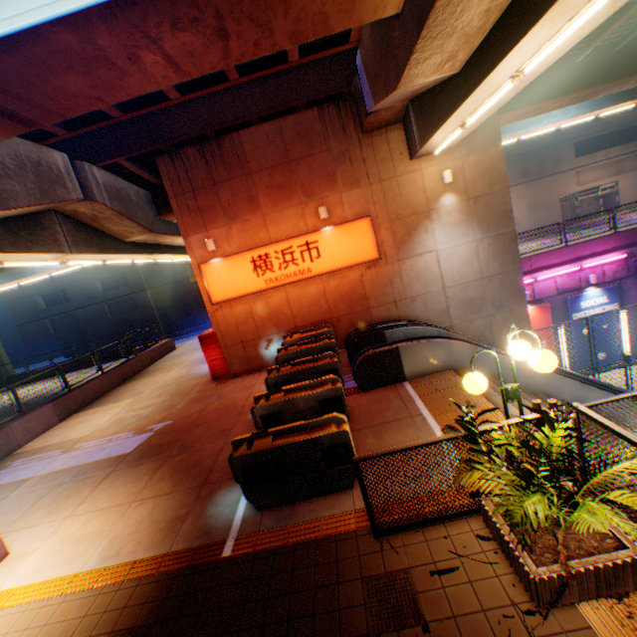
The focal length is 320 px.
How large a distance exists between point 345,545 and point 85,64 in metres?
8.23

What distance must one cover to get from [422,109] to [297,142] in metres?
4.39

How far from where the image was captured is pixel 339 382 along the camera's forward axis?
22.8 feet

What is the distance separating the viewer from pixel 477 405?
6539 millimetres

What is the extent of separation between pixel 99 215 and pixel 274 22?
10238 millimetres

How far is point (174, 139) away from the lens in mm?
11594

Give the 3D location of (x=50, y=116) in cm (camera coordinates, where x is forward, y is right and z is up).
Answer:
(609, -513, 385)

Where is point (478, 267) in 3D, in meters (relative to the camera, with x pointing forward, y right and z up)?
(12.27, 6.16, 1.98)

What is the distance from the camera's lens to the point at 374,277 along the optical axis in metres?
12.4

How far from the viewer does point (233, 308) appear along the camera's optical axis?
12672 mm

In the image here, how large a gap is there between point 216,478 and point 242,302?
23.9 feet

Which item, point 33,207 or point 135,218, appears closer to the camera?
point 33,207

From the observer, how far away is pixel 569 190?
115ft

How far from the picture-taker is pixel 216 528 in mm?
5211

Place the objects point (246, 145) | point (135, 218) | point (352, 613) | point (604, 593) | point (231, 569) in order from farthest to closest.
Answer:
1. point (135, 218)
2. point (246, 145)
3. point (231, 569)
4. point (352, 613)
5. point (604, 593)

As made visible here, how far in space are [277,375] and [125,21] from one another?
7.23 metres

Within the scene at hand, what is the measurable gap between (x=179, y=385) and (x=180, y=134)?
33.0ft

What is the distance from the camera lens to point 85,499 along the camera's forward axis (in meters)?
7.16

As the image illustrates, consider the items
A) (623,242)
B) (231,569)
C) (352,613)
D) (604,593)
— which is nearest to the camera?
(604,593)

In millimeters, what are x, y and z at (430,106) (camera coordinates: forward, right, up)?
(8812, 3098, 5880)

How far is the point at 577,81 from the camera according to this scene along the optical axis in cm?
1416

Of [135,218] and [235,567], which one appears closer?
[235,567]

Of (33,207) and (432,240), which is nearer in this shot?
(33,207)
